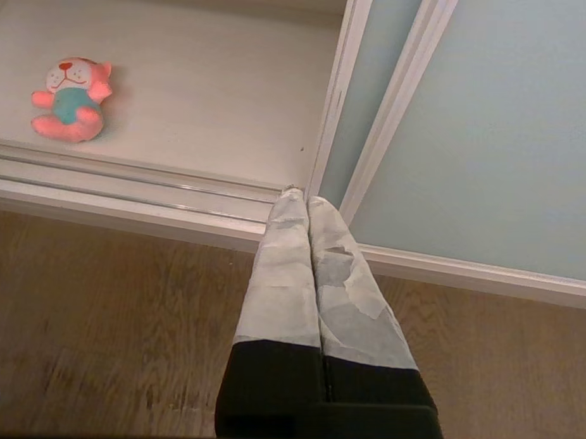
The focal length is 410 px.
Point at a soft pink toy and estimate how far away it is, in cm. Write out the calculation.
Pixel: (76, 83)
Edges: (33, 92), (99, 104)
Span in pixels = sqrt((99 - 33)^2 + (104 - 92)^2) = 67 px
Physical span ≈ 11.8 cm
Depth = focal length * physical span / span in pixels = 410 * 11.8 / 67 = 72.2 cm
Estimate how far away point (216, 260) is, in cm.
72.9
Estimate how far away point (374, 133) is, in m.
0.449
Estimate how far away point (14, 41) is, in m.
0.830
